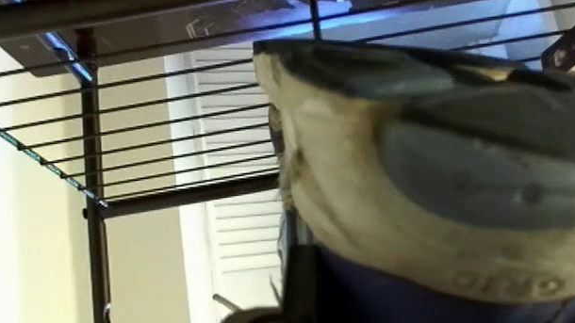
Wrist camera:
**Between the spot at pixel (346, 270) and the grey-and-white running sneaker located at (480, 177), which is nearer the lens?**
the grey-and-white running sneaker located at (480, 177)

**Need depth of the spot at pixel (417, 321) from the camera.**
13.7 cm

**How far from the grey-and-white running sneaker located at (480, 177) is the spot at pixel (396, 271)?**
2.8 cm

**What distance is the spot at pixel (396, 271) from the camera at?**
13.7 cm

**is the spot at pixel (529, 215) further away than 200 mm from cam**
no

